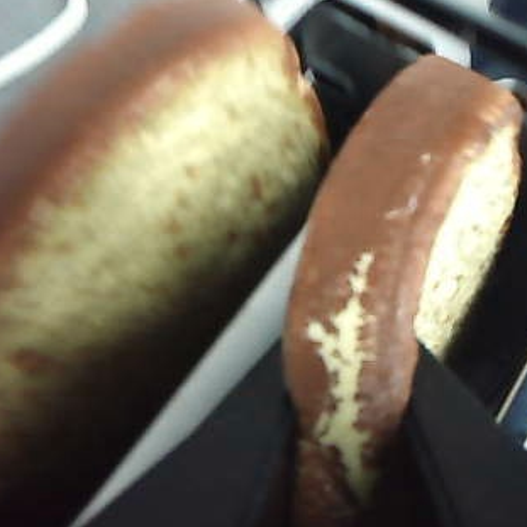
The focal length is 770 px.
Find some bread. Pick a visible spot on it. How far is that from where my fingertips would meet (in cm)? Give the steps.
Where the fingertips would meet: pixel (354, 338), depth: about 12.3 cm
Bread: pixel (404, 256), depth: about 8.2 cm
Ahead = object depth - fingertip depth = 8.2 - 12.3 = -4.1 cm
Right of the fingertips: about 0.5 cm
Down from the fingertips: about -1.9 cm
Distance = sqrt(ahead^2 + right^2 + down^2) = sqrt((-4.1)^2 + 0.5^2 + (-1.9)^2) = 4.5 cm
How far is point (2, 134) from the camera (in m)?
0.125
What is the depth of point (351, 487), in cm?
8.3
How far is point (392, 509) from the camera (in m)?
0.085
